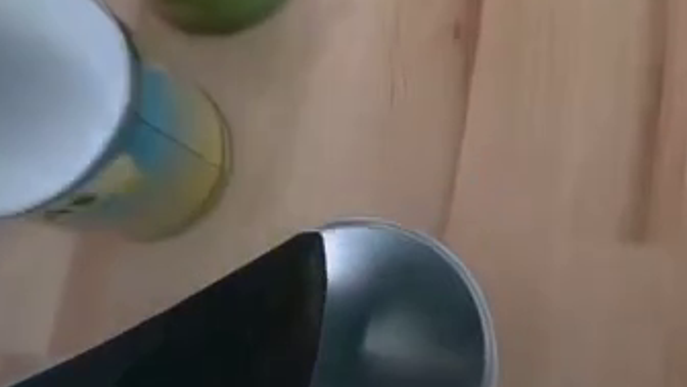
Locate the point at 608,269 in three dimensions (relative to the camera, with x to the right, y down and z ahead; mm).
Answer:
(105, 30, 252)

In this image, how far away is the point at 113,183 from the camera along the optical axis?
0.194 meters

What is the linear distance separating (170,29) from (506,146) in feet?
0.476

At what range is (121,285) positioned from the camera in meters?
0.274

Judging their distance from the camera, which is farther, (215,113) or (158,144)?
(215,113)

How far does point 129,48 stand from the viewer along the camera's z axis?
18.3cm

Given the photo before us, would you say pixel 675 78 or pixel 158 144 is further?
pixel 675 78

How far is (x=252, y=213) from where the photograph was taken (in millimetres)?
271

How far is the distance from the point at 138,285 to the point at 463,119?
14.1 cm

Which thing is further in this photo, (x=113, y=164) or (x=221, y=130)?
(x=221, y=130)

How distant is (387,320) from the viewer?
165 millimetres

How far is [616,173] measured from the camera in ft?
0.839

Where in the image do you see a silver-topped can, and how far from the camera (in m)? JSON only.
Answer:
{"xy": [393, 342], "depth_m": 0.164}

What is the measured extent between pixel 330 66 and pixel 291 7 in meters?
0.031

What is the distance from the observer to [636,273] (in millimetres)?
250

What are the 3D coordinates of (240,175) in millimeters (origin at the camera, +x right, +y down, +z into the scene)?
(-39, -8, 273)

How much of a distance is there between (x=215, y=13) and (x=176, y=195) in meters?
0.072

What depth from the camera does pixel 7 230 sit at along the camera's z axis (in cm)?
28.1
